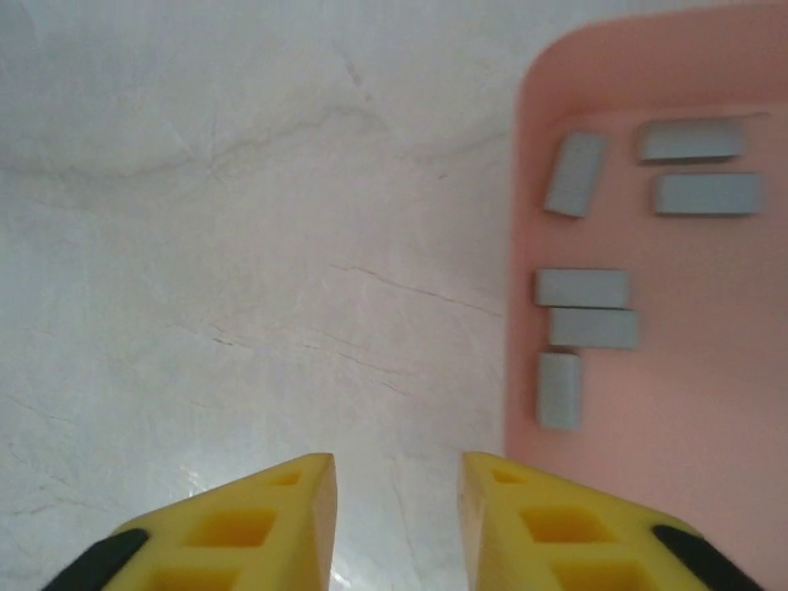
How much distance separates the camera from the salmon-orange tray @ 727,406? No need to be exact. About 0.15 m.
How long is the staples @ 586,291? No need to be exact. About 0.03 m.
how far away is the salmon-orange tray @ 727,406 from the staples @ 586,291
No need to be exact. About 0.06 m.
